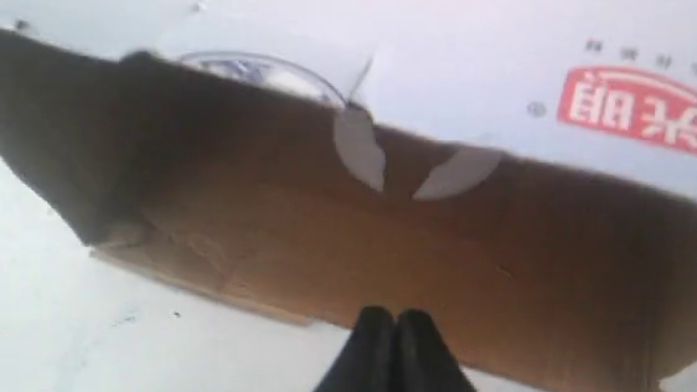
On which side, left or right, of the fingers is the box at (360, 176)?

Should be left.

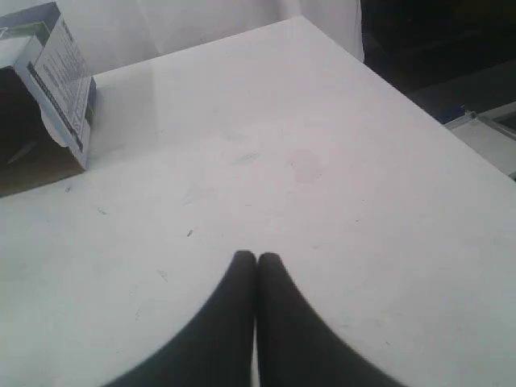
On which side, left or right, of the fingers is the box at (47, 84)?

Should be left.

